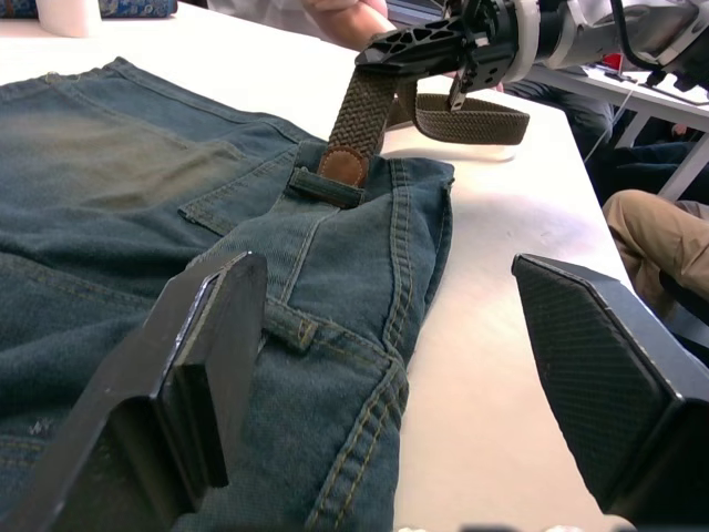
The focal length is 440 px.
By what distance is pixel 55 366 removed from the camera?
0.157 m

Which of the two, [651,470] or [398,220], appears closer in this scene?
[651,470]

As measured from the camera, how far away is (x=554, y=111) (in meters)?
0.697

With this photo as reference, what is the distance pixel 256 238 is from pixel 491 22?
0.719 ft

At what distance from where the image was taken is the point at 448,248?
0.916 feet

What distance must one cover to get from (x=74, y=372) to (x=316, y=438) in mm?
92

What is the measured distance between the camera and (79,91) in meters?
0.374

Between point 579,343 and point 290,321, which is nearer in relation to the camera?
point 579,343

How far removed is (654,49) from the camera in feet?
1.043

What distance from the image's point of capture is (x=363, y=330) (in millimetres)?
185

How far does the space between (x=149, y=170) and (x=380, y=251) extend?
17.6 cm

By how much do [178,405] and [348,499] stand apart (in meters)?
0.094

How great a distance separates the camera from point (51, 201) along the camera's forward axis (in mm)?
242

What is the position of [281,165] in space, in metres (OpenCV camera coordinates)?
(-0.054, -0.075, 0.332)

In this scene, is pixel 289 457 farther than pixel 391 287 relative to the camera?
No

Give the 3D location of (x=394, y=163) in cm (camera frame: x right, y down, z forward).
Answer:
(3.1, -7.5, 32.3)

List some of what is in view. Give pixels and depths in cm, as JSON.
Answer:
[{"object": "belt", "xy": [472, 120], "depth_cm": 39.0}]

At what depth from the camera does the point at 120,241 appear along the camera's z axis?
0.222 metres
